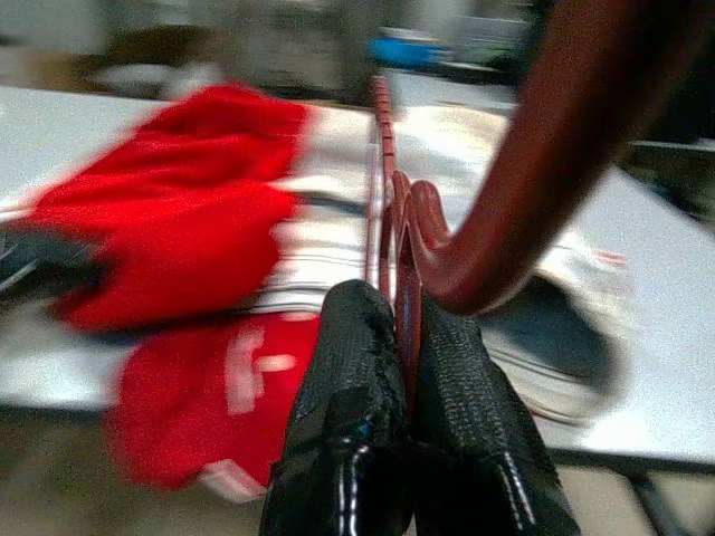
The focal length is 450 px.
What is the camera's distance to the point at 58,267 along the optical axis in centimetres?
23.0

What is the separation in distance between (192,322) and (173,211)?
69mm

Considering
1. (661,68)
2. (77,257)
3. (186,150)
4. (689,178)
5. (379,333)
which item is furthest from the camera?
(689,178)

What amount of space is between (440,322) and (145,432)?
18.4cm

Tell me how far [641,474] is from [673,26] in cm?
26.2

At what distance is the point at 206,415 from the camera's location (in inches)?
8.12

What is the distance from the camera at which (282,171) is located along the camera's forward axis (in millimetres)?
364

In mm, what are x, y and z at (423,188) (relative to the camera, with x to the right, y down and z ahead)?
(11, -13, 77)

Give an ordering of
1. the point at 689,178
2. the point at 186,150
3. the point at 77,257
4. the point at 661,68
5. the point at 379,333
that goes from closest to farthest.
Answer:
1. the point at 661,68
2. the point at 379,333
3. the point at 77,257
4. the point at 186,150
5. the point at 689,178

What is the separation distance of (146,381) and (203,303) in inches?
1.90

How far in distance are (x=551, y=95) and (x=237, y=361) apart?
8.26 inches

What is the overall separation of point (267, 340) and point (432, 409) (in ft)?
0.609

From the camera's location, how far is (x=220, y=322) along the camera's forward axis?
252 millimetres

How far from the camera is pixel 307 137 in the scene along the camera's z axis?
1.230 feet

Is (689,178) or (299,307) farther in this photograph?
(689,178)

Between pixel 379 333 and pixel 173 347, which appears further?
pixel 173 347

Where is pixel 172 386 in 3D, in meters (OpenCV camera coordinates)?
(-0.091, 0.062, 0.222)

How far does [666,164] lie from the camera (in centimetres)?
85.7

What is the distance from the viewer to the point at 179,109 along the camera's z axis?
0.357m

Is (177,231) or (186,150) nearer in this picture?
(177,231)

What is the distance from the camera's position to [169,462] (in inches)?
7.62

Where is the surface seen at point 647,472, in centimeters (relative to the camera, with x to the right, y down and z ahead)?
(15.0, 11.0, 23.4)

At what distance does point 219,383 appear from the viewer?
0.718 ft
